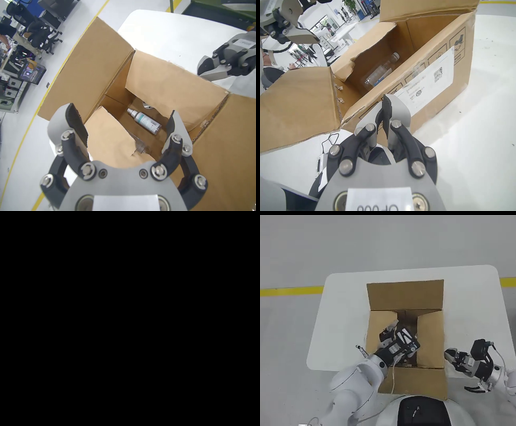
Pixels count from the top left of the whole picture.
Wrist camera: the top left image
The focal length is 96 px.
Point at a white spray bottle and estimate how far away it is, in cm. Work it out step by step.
Pixel: (145, 120)
Endpoints: (127, 109), (159, 130)
Span in the image = sqrt((159 - 127)**2 + (130 - 109)**2) = 38 px
Real span ~ 14.0 cm
Distance = focal length * real span / span in the image = 96 * 14.0 / 38 = 35.4 cm
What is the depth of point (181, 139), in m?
0.08
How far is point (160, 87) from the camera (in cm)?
24.1
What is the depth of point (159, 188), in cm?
5.3
